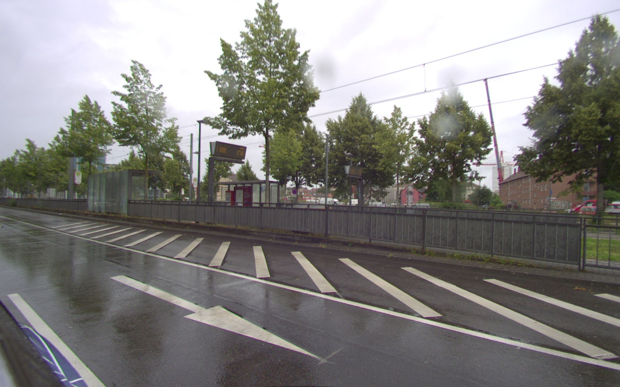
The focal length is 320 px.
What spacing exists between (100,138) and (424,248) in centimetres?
2570

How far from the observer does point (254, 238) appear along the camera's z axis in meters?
10.6

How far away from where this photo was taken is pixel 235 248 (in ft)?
39.6

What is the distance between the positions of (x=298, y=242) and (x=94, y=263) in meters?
5.11

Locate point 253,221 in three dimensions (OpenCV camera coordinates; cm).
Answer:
(-182, 101, 1146)

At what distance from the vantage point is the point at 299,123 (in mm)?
11250

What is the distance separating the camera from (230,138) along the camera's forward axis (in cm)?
1286

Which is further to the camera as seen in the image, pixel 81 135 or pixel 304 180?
pixel 304 180

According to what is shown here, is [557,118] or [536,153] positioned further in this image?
[536,153]

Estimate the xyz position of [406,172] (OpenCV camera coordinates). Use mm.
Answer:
(9761, -1923, 31102)

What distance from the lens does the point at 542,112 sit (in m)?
26.2

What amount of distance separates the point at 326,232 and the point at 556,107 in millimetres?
23720

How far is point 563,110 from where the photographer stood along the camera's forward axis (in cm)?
2352

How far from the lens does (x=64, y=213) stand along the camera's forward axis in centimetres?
2660

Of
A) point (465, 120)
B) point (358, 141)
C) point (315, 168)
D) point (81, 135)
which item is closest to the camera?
point (81, 135)

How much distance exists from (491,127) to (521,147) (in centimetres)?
307

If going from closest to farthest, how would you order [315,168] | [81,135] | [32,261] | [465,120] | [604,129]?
1. [32,261]
2. [604,129]
3. [81,135]
4. [465,120]
5. [315,168]

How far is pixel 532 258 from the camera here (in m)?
6.21

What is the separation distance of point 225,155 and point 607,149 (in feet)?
88.9

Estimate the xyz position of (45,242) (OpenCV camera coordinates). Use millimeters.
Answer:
(-9132, 1712, 11309)

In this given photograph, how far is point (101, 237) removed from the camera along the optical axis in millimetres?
12679

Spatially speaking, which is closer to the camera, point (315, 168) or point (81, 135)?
point (81, 135)

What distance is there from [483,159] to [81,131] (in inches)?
1328
